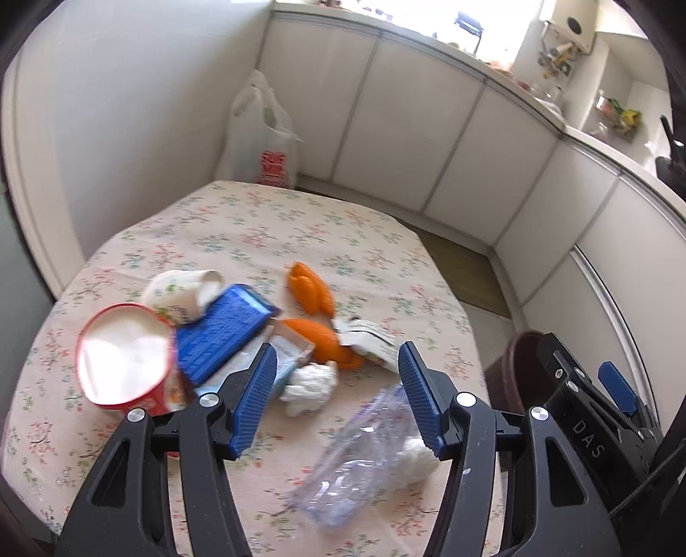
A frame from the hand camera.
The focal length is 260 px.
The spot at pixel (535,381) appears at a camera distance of 0.427 m.
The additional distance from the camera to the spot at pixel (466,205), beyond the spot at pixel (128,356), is 0.838 m.
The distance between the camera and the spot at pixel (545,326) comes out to 0.665 m.
